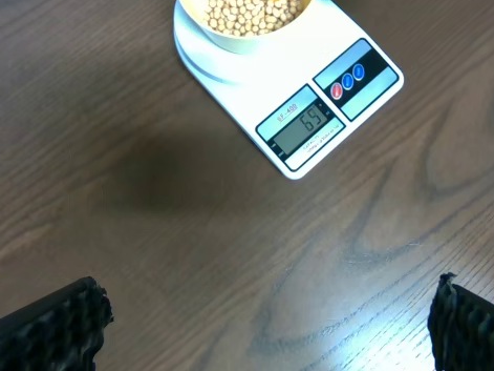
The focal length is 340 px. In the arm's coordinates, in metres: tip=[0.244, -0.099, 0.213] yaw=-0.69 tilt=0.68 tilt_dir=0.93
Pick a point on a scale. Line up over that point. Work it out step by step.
Scale: at (326, 108)
Spot straight below the gripper: (278, 272)
Offset right in the image ≈ 0.044 m
Offset up in the image ≈ 0.151 m
Image right, in the arm's axes = (cos(yaw), sin(yaw)) = (cos(-0.69), sin(-0.69)) = (0.771, -0.637)
Image up, in the arm's axes = (-sin(yaw), cos(yaw)) = (0.637, 0.771)
Move = offset right * image right + offset up * image up = 0.044 * (0.771, -0.637) + 0.151 * (0.637, 0.771) = (0.130, 0.088) m
Target = tip + move = (0.244, -0.099) + (0.130, 0.088) = (0.374, -0.011) m
Length of the move = sqrt(0.130^2 + 0.088^2) = 0.157 m
Lined up already (within 0.02 m)? 0.157 >= 0.02, so no
